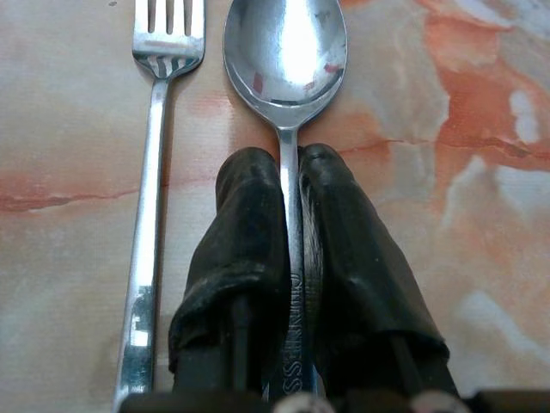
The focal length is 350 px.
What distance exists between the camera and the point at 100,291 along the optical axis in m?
0.09

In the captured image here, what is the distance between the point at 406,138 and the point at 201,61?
0.07 m

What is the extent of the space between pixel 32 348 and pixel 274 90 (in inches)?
3.84

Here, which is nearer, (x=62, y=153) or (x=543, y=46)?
(x=62, y=153)

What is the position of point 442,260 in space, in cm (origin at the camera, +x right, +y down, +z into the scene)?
(5.0, 1.7, 10.3)

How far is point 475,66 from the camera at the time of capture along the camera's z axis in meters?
0.14

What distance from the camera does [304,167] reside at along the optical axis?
103 millimetres

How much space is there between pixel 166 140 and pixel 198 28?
0.04m

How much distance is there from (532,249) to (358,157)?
0.06 metres

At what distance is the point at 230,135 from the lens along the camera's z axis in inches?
4.15

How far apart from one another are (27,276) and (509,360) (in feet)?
0.42

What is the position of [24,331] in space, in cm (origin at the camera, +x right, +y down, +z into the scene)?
(-5.8, 2.9, 8.0)

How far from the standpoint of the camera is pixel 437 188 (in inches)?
4.41

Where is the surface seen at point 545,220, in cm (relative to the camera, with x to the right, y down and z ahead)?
(8.9, 0.5, 11.4)

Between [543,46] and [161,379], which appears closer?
[161,379]

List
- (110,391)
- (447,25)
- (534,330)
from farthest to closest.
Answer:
(447,25), (534,330), (110,391)

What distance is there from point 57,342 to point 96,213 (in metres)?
0.03

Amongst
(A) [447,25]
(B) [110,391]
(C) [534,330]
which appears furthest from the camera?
(A) [447,25]

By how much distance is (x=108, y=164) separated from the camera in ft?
0.32

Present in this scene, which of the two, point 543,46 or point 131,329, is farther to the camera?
point 543,46

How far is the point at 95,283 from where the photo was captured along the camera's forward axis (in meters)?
0.09

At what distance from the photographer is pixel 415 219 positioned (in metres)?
0.11

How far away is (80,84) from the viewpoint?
0.347 feet
